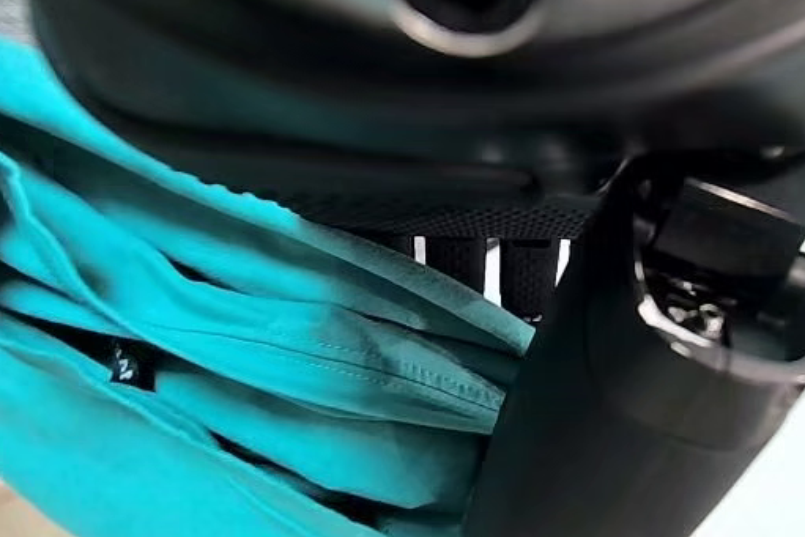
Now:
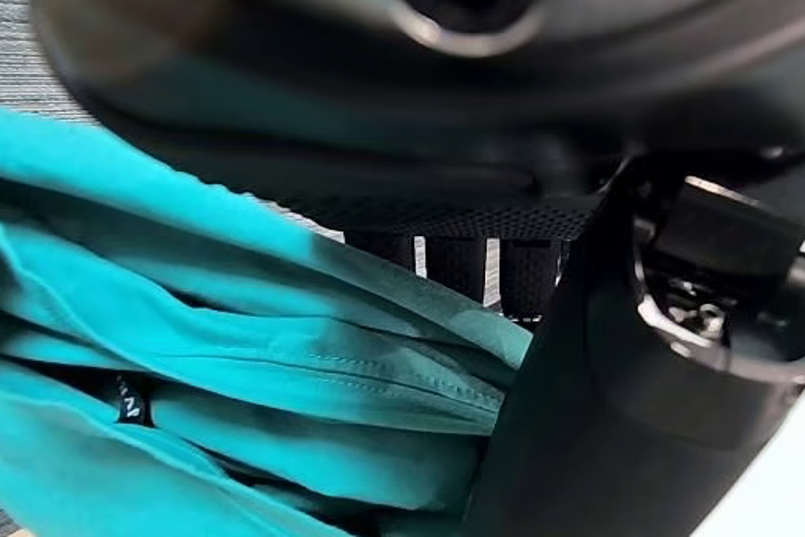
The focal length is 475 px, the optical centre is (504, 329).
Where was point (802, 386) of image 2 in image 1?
on the gripper
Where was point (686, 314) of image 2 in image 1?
on the gripper
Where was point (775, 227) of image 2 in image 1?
on the gripper
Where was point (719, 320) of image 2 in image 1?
on the gripper
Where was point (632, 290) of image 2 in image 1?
on the gripper
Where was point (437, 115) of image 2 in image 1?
on the gripper
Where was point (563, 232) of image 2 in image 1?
on the gripper
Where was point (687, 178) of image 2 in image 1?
on the gripper
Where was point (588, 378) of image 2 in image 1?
on the gripper
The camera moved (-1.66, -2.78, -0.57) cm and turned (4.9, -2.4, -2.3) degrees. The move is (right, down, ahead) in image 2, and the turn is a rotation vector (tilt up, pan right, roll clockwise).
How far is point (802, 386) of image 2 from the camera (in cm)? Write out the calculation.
In image 1: it moves with the camera, so can't triangulate
Estimated depth ≈ 6.6 cm
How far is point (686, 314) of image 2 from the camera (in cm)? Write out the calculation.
In image 1: it moves with the camera, so can't triangulate
Estimated depth ≈ 6.6 cm
